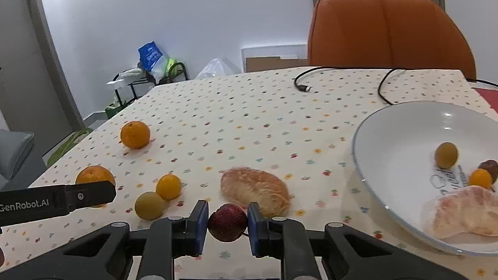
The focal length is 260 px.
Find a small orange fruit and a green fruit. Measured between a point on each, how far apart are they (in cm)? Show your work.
Small orange fruit: pixel (135, 133), depth ≈ 34.2 cm
Green fruit: pixel (151, 206), depth ≈ 22.1 cm
Gap across the image ≈ 9.2 cm
Depth gap = 34.2 − 22.1 = 12.1 cm
Total distance = √(gap across the image² + depth gap²) = √(9.2² + 12.1²) = 15.2 cm
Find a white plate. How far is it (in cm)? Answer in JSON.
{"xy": [396, 142], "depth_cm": 22.4}
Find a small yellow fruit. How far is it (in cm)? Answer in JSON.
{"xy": [446, 152], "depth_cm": 18.1}
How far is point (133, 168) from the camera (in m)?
0.31
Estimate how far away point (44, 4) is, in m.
1.84
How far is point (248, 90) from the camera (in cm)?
45.6
